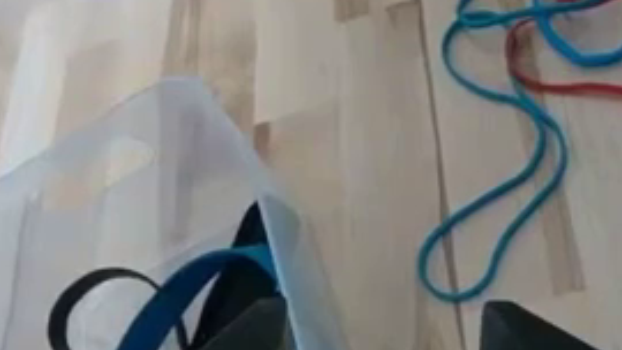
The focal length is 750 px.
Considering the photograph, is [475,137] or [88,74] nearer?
[475,137]

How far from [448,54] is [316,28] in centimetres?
7.4

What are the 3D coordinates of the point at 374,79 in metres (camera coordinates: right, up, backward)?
(0.028, 0.042, -0.335)

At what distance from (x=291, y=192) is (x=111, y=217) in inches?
4.03

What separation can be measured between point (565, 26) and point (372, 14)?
3.64 inches

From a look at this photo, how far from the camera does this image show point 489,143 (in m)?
0.29

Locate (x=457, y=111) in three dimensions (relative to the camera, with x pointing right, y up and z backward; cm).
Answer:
(6.0, 2.6, -30.6)

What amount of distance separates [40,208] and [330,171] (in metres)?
0.17

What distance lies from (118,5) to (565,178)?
0.974 ft

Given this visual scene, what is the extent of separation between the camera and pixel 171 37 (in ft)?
1.37

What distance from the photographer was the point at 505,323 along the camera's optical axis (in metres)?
0.10

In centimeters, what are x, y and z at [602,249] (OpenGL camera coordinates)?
(9.9, -2.6, -25.2)

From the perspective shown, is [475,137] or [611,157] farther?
[475,137]

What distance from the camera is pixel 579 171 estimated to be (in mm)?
270

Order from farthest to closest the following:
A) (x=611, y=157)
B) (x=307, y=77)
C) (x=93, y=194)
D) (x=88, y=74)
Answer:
(x=88, y=74), (x=93, y=194), (x=307, y=77), (x=611, y=157)

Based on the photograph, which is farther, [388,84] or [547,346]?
[388,84]

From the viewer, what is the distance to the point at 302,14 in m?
0.38

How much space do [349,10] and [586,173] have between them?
148mm

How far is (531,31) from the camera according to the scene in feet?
1.01

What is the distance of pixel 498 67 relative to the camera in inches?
12.09

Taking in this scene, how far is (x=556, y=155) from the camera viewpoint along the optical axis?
0.906ft

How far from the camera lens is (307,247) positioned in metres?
0.31

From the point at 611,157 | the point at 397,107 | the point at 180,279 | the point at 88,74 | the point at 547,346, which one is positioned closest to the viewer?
the point at 547,346
